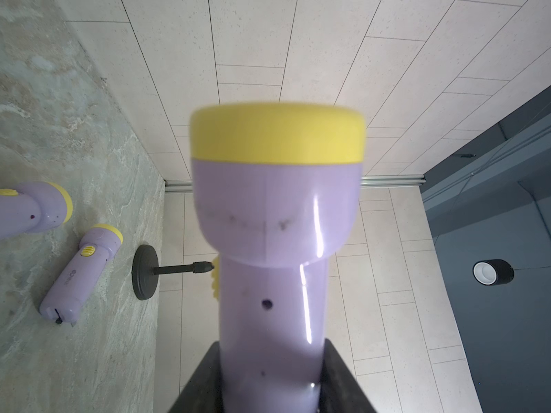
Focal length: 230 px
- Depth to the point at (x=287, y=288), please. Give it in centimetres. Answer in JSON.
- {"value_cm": 6.5}
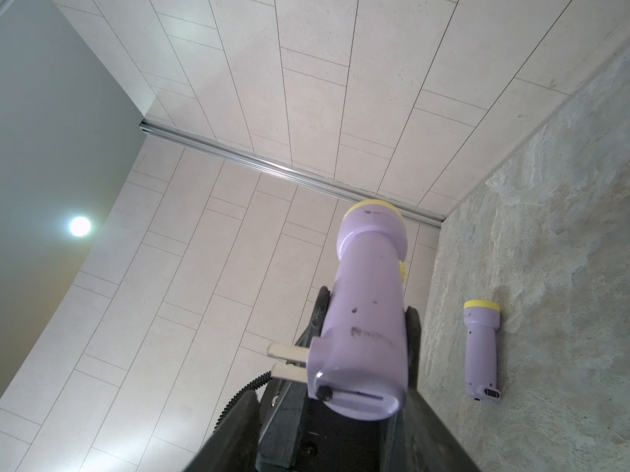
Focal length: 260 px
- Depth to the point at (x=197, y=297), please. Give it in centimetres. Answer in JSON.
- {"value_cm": 72.9}
